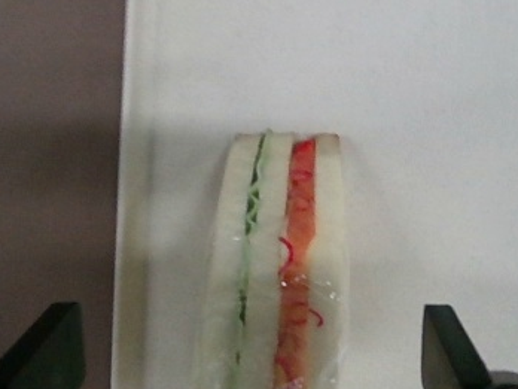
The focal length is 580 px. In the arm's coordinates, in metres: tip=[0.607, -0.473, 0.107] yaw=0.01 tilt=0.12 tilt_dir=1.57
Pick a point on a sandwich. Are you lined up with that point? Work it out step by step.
Sandwich: pixel (276, 313)
Spot straight below the gripper: (260, 294)
Offset right in the picture ≈ 0.005 m
Offset up in the picture ≈ -0.005 m
Picture right, in the arm's axes = (cos(yaw), sin(yaw)) = (cos(0.01), sin(0.01)) = (1.000, 0.010)
Picture up, in the arm's axes = (-sin(yaw), cos(yaw)) = (-0.010, 1.000)
Move = offset right · picture right + offset up · picture up = 0.005 · (1.000, 0.010) + (-0.005) · (-0.010, 1.000) = (0.005, -0.005) m
Target = tip + move = (0.607, -0.473) + (0.005, -0.005) = (0.612, -0.478) m
Length of the move = √(0.005² + (-0.005)²) = 0.007 m
Lined up (within 0.02 m)? 0.007 < 0.02, so yes
